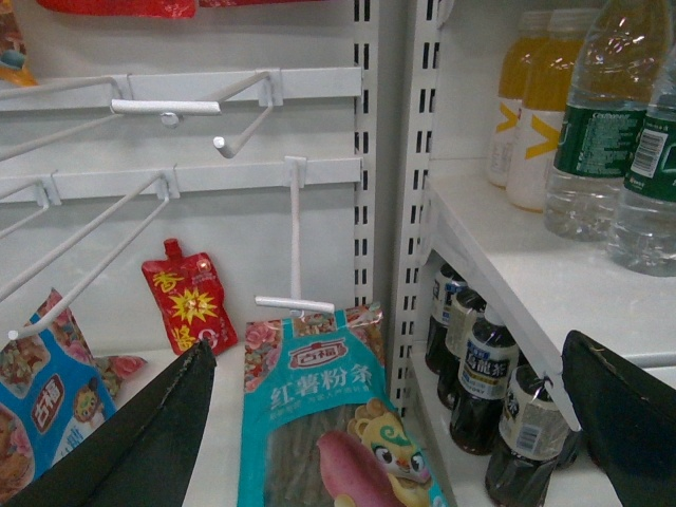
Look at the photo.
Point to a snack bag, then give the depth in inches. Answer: (318,424), 17.6 inches
